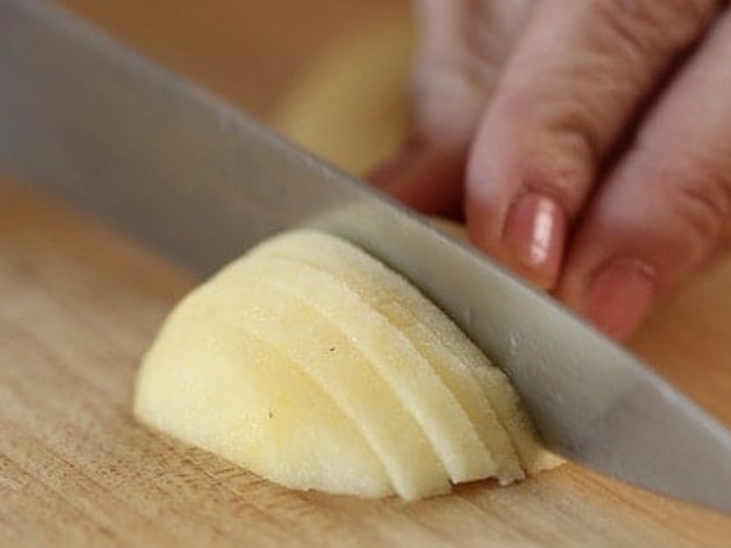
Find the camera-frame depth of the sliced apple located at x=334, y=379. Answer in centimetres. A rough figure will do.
About 33 cm.

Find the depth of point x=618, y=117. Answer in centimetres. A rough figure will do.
About 38 cm.

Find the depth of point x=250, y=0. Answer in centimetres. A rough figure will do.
About 54 cm.

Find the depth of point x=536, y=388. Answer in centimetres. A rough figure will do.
About 33 cm.

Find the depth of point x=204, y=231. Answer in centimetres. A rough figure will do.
About 38 cm.

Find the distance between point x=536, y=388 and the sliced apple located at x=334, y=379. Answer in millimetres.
About 28 mm.

